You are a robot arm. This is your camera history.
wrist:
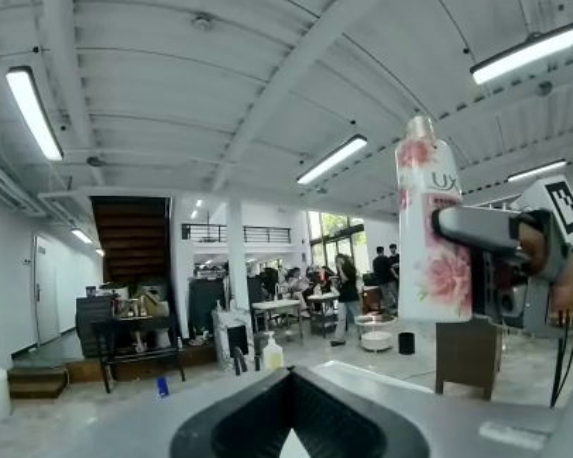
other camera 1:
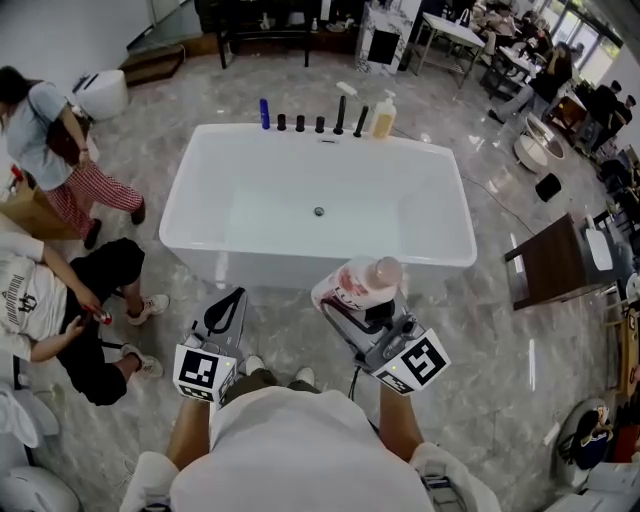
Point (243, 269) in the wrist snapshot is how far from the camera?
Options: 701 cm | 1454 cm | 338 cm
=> 338 cm
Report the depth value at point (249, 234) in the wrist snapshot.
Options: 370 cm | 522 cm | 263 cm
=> 522 cm
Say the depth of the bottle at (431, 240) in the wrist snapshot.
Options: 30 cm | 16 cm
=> 16 cm
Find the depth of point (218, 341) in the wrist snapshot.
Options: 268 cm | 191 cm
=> 268 cm
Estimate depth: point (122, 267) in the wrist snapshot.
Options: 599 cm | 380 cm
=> 380 cm
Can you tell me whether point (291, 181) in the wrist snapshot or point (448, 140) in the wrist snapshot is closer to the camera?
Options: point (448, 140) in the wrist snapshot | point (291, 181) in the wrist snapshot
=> point (448, 140) in the wrist snapshot
